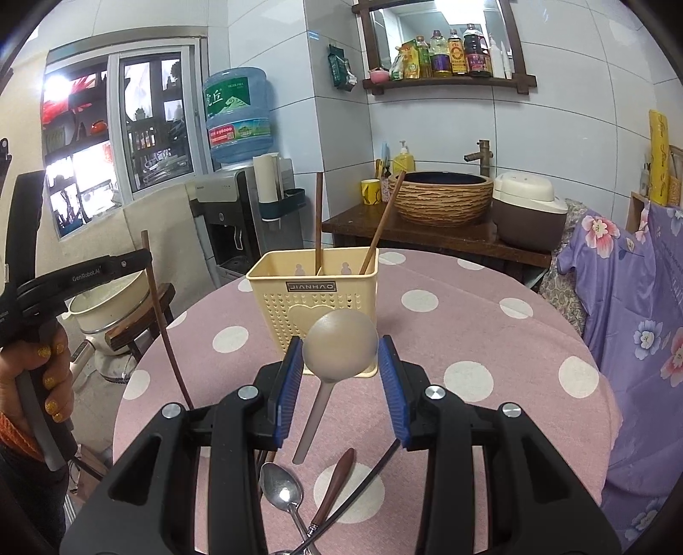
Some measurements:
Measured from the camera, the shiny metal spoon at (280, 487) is 18.9cm away.
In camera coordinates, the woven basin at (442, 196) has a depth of 70.8cm.
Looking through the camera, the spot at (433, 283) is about 51.1cm away.
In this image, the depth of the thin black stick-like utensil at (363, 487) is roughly 19.2cm.
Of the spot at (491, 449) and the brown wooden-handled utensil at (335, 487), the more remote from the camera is the brown wooden-handled utensil at (335, 487).
